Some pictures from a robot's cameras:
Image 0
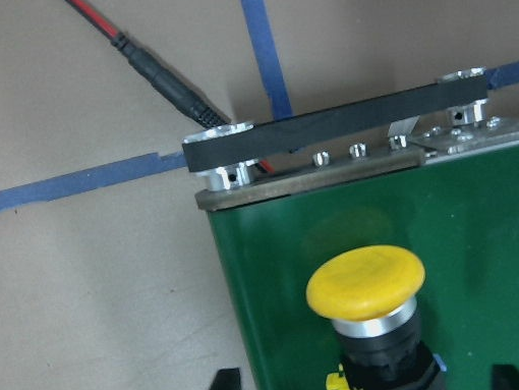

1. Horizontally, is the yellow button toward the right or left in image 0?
right
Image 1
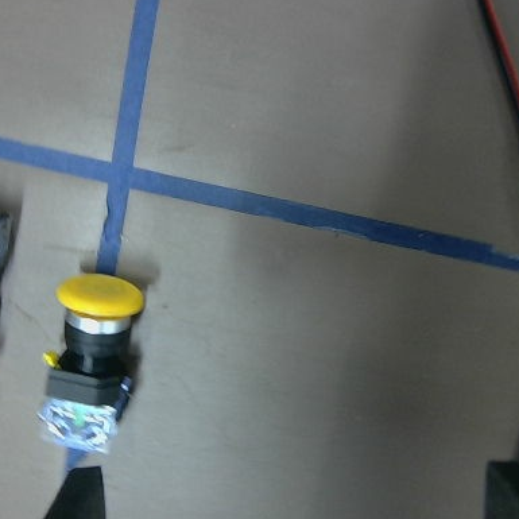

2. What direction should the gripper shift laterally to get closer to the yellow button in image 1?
left
